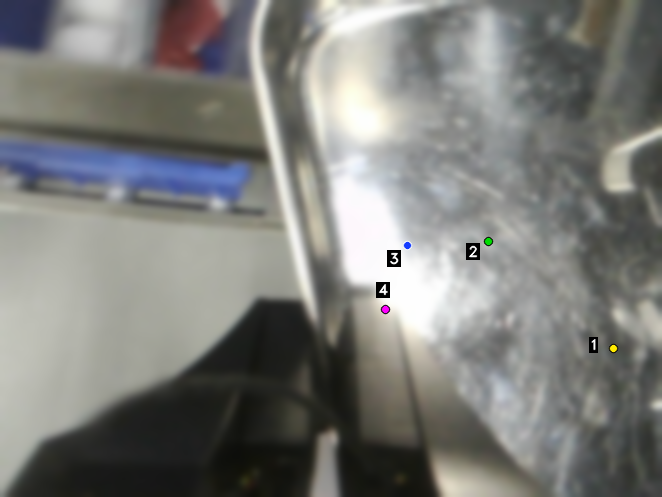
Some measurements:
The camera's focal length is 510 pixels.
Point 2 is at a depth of 16cm.
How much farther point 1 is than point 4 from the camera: 6cm.
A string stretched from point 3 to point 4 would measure 6cm.
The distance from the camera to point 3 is 16cm.
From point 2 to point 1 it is 6cm.
